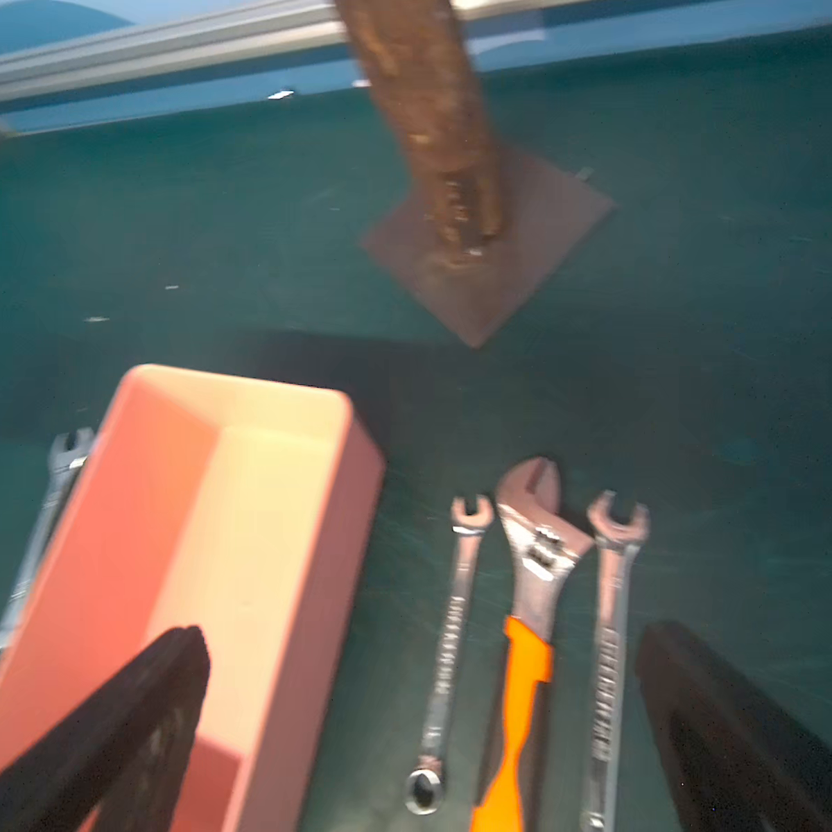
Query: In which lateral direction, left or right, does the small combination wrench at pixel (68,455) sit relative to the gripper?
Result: For the small combination wrench at pixel (68,455), it's left.
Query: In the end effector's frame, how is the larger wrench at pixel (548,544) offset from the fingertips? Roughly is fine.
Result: Using the gripper's own axes, the move from the fingertips to the larger wrench at pixel (548,544) is 8 centimeters right, 10 centimeters down and 14 centimeters forward.
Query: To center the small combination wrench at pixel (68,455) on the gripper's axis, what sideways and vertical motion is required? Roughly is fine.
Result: The alignment correction needed for the small combination wrench at pixel (68,455) in gripper coordinates is 30 centimeters left and 13 centimeters down.
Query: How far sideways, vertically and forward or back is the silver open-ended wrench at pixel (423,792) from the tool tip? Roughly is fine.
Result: It's 1 centimeter right, 19 centimeters down and 7 centimeters forward.
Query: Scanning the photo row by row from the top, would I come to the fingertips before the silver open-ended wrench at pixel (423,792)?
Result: Yes.
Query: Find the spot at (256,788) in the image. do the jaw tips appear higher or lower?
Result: The jaw tips are higher in the image.
